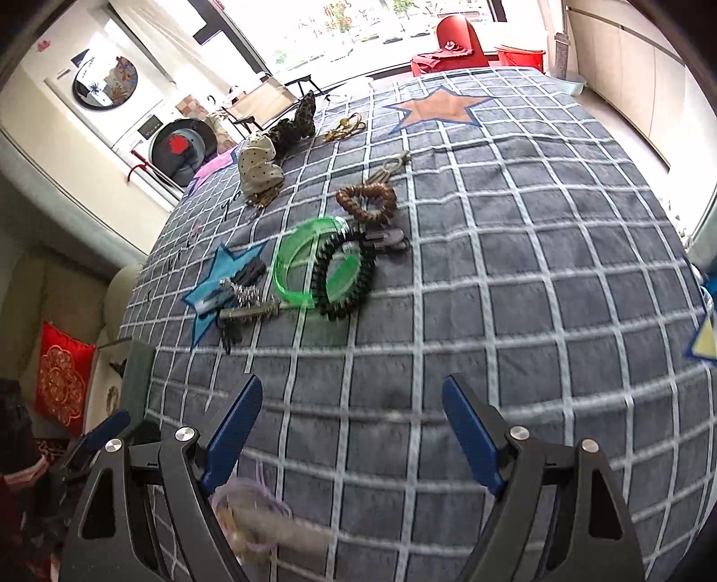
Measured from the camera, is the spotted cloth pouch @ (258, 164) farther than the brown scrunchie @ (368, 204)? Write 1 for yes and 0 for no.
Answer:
1
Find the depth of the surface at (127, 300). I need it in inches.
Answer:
Estimated at 22.0 inches.
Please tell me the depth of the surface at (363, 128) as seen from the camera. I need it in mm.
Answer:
I'd estimate 299 millimetres.
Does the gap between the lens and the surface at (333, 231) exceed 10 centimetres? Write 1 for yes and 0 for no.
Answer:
1
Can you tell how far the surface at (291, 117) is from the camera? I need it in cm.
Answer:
Maybe 31.5 centimetres.
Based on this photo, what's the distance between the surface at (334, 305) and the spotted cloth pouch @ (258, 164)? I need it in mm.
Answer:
It comes to 236 millimetres.
